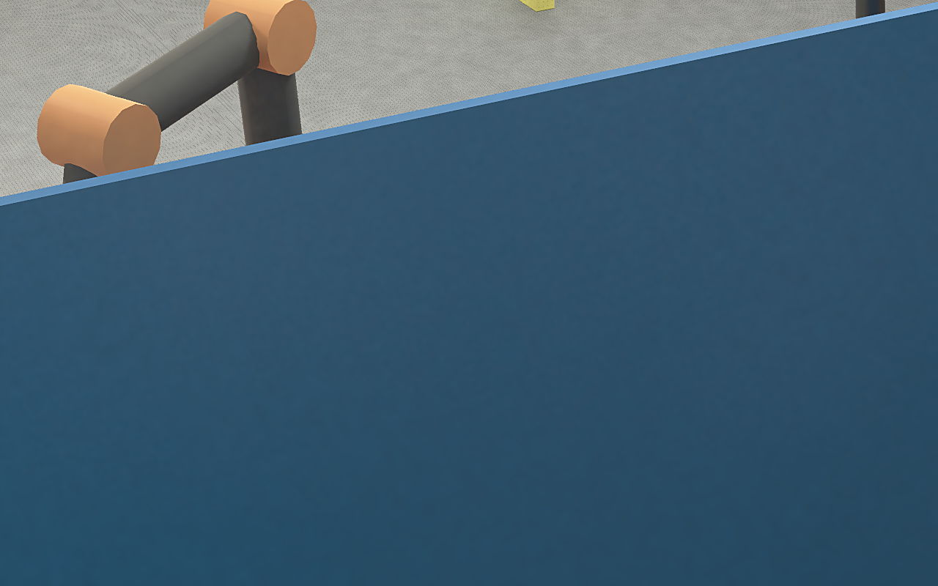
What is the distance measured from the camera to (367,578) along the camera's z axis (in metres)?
2.474

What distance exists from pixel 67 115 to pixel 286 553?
58.2 cm

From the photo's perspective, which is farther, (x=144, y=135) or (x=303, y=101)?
(x=303, y=101)

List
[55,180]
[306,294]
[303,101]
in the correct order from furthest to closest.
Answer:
[303,101] → [55,180] → [306,294]

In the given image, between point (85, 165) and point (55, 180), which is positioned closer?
point (85, 165)

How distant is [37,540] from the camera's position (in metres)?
2.228

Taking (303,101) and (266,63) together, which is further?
(303,101)

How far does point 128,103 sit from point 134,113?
0.045ft

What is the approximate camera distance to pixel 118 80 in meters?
5.517

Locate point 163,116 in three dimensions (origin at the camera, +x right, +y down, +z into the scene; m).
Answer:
(-0.367, -0.212, 2.399)

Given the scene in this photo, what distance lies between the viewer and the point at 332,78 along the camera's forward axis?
18.100 ft

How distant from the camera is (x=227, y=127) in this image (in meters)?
5.232

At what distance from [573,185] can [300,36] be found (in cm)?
44.3

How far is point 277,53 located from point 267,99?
8.0cm

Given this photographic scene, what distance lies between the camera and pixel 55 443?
2184 mm

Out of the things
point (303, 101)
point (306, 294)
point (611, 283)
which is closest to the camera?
point (306, 294)

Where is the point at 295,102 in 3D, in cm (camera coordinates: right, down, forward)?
(-22.7, -25.0, 261.4)

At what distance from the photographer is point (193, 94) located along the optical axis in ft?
7.986

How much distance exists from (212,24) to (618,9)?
356.8 centimetres

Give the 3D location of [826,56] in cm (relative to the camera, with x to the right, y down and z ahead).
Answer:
(43.9, -29.0, 244.7)

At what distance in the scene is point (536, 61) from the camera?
18.409 feet

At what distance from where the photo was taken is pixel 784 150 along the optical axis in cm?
248.2

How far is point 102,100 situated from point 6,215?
333 mm
